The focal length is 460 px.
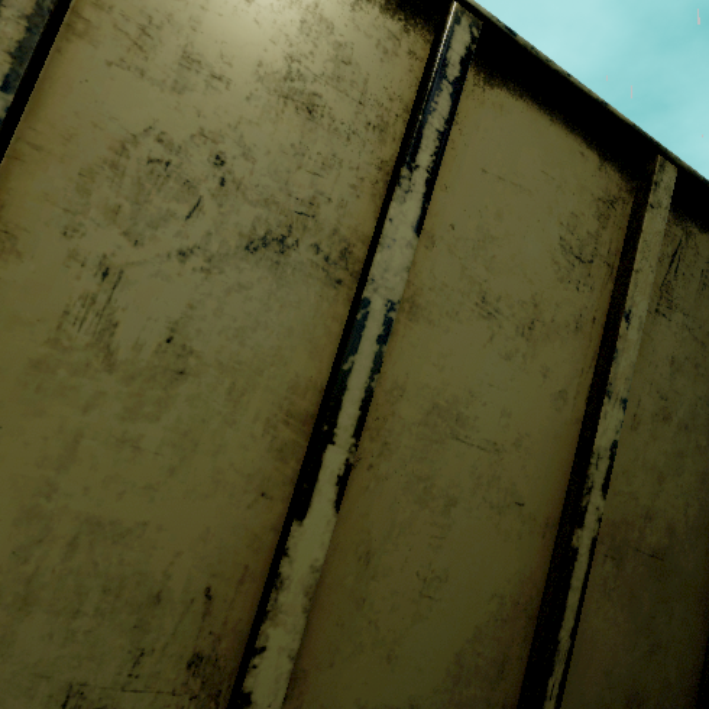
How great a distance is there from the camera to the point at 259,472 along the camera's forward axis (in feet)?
4.72

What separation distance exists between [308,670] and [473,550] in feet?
2.31

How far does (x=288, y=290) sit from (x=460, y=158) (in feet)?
2.79

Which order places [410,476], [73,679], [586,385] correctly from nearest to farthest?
[73,679] → [410,476] → [586,385]

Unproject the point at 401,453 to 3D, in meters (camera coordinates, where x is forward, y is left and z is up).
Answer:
(1.63, -0.17, -0.35)

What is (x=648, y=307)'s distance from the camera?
2134 mm

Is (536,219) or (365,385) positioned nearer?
(365,385)

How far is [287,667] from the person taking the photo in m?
1.38

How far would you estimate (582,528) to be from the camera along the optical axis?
1.85 m

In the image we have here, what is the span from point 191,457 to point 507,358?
120cm

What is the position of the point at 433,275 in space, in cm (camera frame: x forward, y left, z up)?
(169, -29, 29)

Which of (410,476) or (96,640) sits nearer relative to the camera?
(96,640)

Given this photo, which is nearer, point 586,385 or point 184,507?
point 184,507

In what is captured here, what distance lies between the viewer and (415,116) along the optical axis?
159 cm

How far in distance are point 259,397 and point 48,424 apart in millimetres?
556

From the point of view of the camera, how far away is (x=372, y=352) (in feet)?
4.93

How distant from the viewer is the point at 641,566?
210 cm

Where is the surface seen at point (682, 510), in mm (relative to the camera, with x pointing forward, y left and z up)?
(2211, -1578, -749)

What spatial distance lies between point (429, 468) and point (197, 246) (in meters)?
1.08

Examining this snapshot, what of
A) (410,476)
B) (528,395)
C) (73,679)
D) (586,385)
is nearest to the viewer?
(73,679)

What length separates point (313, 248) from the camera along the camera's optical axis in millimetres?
1512

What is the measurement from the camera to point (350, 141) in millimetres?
1568

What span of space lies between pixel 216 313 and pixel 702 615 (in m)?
2.70
